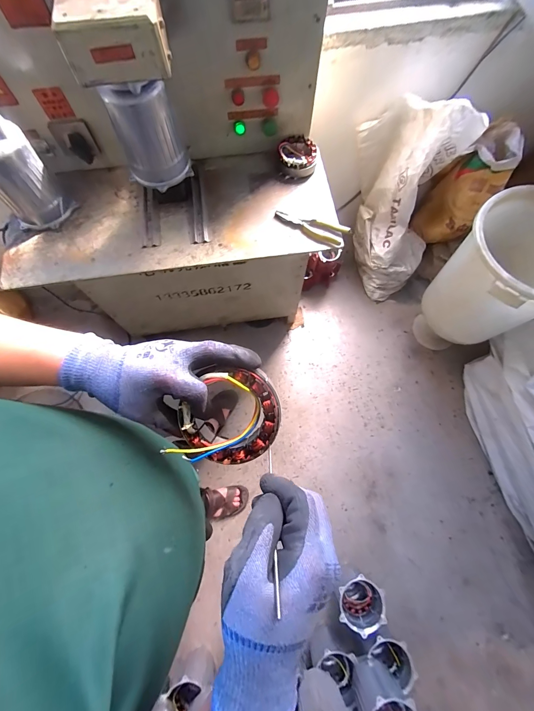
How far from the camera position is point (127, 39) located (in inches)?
17.97

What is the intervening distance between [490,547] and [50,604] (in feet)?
5.287

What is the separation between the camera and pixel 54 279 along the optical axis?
0.728 metres

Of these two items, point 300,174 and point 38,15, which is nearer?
point 38,15

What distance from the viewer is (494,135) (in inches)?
44.67

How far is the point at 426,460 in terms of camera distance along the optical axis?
1347mm

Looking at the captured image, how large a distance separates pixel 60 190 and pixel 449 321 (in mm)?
1374

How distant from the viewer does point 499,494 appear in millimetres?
1295

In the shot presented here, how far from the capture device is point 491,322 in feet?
3.571

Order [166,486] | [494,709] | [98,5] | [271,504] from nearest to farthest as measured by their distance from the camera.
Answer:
[271,504], [166,486], [98,5], [494,709]

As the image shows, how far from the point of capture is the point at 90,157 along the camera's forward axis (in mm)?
783

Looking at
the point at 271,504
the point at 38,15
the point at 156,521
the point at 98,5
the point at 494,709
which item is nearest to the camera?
the point at 271,504

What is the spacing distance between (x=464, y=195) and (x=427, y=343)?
652 mm

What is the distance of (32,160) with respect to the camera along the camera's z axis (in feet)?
2.158

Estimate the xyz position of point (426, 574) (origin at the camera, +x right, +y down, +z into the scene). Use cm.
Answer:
(66.1, 90.7, 123.4)

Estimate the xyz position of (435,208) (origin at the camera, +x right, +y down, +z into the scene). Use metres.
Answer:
(0.778, -0.680, 1.379)

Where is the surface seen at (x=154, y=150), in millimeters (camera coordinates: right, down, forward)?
(-240, -441, 639)

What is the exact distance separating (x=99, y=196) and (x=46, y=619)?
0.914 metres

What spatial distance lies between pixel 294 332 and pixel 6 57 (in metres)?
1.249

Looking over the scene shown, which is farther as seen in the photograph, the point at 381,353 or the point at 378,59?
the point at 381,353

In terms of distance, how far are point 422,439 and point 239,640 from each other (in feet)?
4.569

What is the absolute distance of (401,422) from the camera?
4.585 ft

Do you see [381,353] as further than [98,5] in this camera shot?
Yes
